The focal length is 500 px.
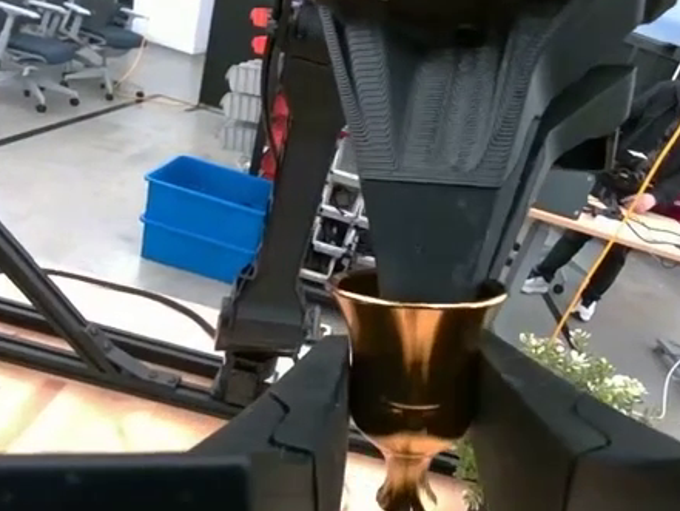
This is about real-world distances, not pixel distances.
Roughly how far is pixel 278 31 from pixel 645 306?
4010mm

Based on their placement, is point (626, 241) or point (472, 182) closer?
point (472, 182)

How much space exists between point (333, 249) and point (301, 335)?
6.091 ft

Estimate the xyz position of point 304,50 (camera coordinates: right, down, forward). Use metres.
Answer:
(-0.024, -0.142, 0.348)

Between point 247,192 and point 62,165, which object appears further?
point 62,165

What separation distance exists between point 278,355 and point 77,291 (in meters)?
0.33

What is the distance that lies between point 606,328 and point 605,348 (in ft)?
0.94

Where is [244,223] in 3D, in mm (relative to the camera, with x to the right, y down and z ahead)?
(-434, -147, 2291)

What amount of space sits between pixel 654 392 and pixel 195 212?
249.2 centimetres

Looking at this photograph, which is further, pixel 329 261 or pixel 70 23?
pixel 70 23

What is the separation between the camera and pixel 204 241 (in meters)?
2.35

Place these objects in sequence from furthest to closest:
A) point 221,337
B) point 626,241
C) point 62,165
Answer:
point 62,165 > point 626,241 > point 221,337

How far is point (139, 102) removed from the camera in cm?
474.3

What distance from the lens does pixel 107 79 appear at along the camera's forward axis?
4471 millimetres

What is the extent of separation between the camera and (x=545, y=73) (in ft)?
0.28

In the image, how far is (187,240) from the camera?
2361 mm

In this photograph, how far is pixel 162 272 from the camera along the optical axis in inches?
91.09

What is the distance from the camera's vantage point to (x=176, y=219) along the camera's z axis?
7.654 ft

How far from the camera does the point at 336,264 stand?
2378 millimetres

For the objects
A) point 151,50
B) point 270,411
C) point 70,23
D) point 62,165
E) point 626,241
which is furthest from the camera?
point 151,50

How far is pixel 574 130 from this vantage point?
11.3 cm

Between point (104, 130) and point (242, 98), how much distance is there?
1.42m

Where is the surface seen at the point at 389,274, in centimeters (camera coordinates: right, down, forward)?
(1.0, 0.4, 9.8)
